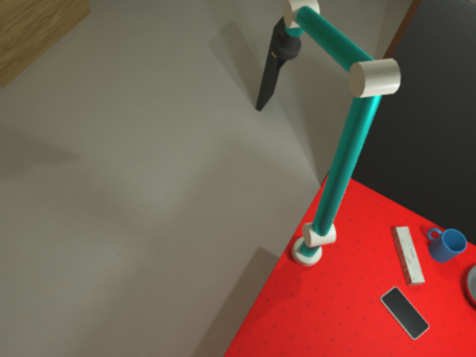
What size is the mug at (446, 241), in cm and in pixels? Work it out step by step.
Actual size: about 10.7 cm
Endpoints: (446, 230), (446, 262)
Size in pixels = 262 - 230 = 32 px
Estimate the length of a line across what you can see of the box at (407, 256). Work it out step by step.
Actual size: about 20.0 cm
Endpoints: (398, 227), (416, 284)
Size in pixels = sqrt((416 - 398)^2 + (284 - 227)^2) = 60 px
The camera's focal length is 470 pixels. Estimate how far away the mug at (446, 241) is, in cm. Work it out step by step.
Depth = focal length * actual size / size in pixels = 470 * 10.7 / 32 = 157.2 cm
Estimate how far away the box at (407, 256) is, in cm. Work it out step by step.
Depth = focal length * actual size / size in pixels = 470 * 20.0 / 60 = 156.7 cm
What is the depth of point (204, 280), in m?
2.15
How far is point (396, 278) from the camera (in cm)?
155.2
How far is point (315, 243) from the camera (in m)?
1.38
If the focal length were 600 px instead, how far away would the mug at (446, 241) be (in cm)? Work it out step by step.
Depth = focal length * actual size / size in pixels = 600 * 10.7 / 32 = 200.6 cm
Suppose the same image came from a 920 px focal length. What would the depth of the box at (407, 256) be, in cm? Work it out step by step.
Depth = focal length * actual size / size in pixels = 920 * 20.0 / 60 = 306.7 cm
